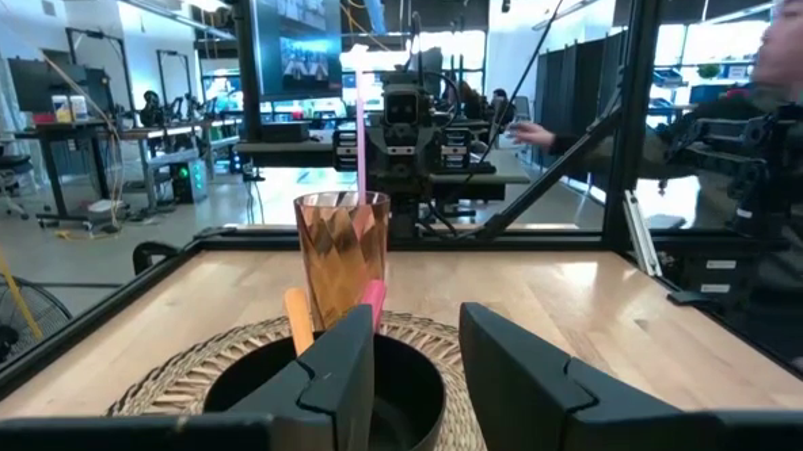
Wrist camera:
How far in front of the tool tip does the black bowl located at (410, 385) sit along the gripper's axis, ignoring sideways offset? Answer: 182 millimeters.
Should the arm shift up or down, in the image from its camera, to be aimed at the black bowl? Answer: Down.
